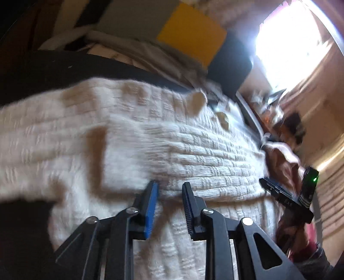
<question>Relative to the camera, is the white knit sweater at (151, 142) nearer than the surface at (146, 229)?</question>
<answer>No.</answer>
<question>Estimate the camera's range to the surface at (177, 172). Give it in inches.</question>
<answer>5.5</answer>
<question>What's the straight distance from the surface at (265, 110) over to the white knit sweater at (151, 142)? Give it in inches.</question>
<answer>61.0</answer>
<question>Which is closest to the camera between the surface at (166, 52) and the surface at (265, 110)?</question>
<answer>surface at (166, 52)</answer>
